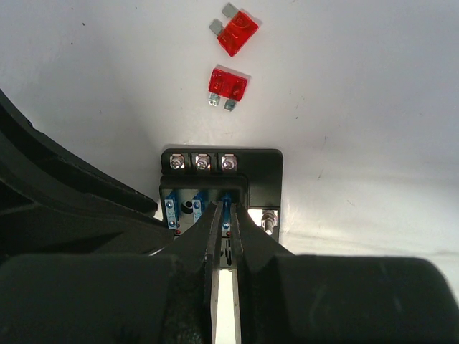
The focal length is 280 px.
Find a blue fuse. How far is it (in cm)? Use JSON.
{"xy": [171, 203], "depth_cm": 15.4}
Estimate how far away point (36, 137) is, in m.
0.124
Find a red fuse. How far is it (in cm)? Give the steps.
Pixel: (232, 37)
Opposite edges: (219, 42), (245, 13)
Size in the image = √((245 - 219)² + (42 - 13)²) = 39 px
Real size ≈ 1.8 cm
Distance = focal length × real size / size in the image = 280 × 1.8 / 39 = 12.9 cm
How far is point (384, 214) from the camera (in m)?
0.173
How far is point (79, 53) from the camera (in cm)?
14.8
